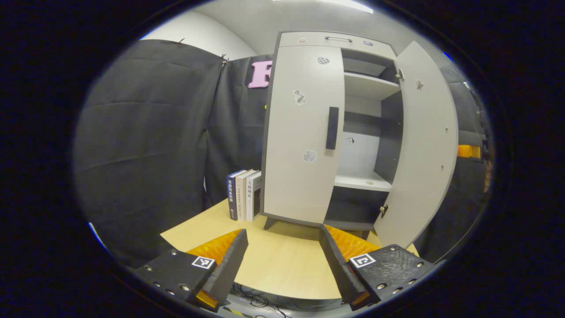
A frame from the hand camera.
**Which one's further back, the dark vertical handle at (x=332, y=128) or the shelves at (x=364, y=181)?**
The shelves

**I want to know how far point (x=345, y=214) is from the camera.**
552 mm

**How far into the scene is point (x=212, y=133), counting from the camera?**
1123 mm

**Say the depth of point (x=199, y=223).**
569 mm

**Say the depth of point (x=275, y=196).**
545 mm

**The shelves at (x=364, y=181) from the dark vertical handle at (x=332, y=128), distance?**
294 mm

